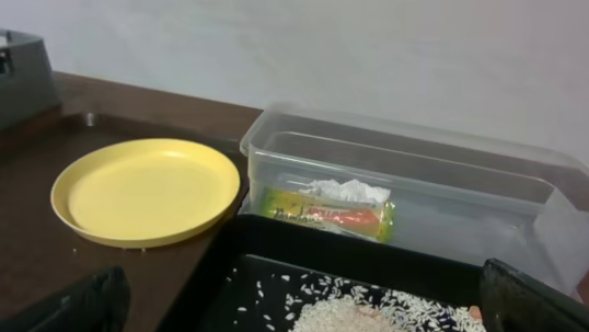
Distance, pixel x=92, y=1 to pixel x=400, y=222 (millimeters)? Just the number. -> 629
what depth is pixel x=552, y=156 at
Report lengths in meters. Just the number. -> 0.375
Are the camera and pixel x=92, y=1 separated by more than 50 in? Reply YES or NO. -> NO
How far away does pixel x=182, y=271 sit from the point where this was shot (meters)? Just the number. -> 0.304
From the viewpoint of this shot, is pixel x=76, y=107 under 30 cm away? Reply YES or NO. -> NO
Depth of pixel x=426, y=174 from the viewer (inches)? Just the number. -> 15.7
